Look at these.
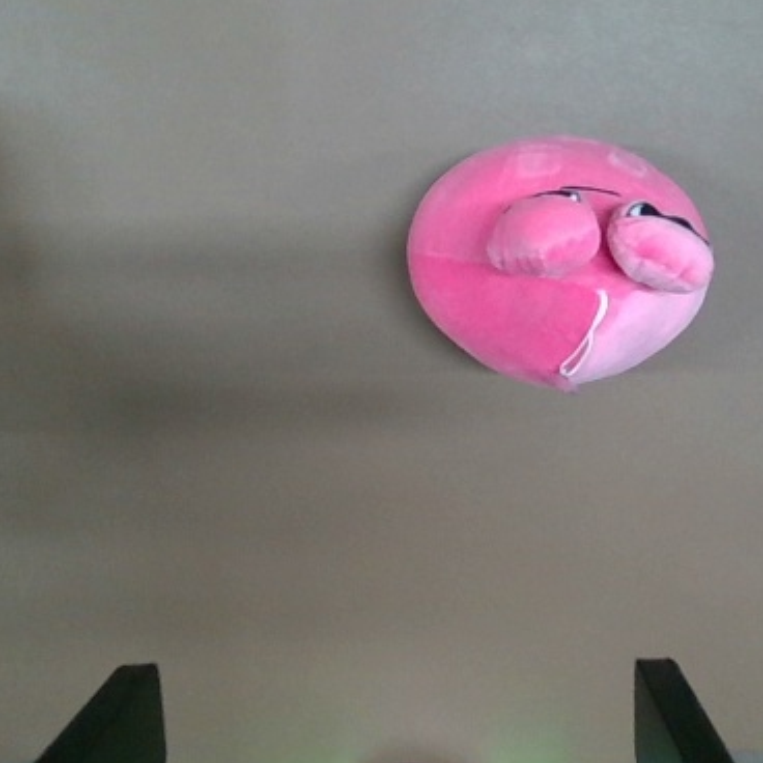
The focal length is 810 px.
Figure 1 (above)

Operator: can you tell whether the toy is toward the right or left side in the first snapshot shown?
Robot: right
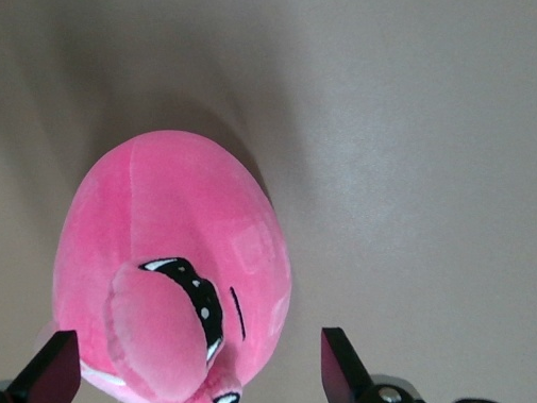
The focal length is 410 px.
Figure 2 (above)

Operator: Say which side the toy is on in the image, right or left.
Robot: left
